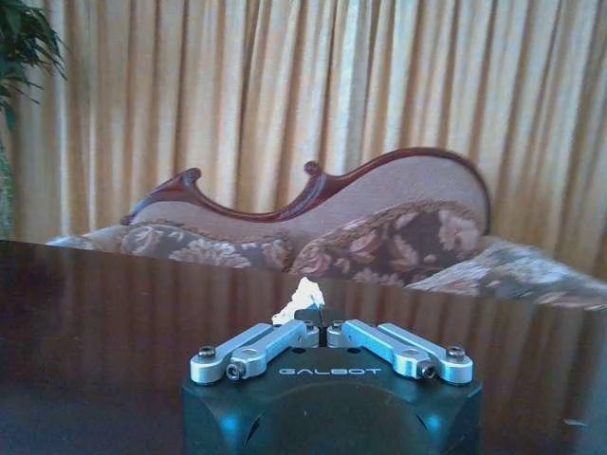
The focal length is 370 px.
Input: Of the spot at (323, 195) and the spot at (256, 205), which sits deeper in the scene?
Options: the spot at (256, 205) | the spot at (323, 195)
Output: the spot at (256, 205)
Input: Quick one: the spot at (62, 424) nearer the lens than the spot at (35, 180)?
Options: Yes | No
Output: Yes
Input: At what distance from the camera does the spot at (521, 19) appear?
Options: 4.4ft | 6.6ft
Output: 6.6ft
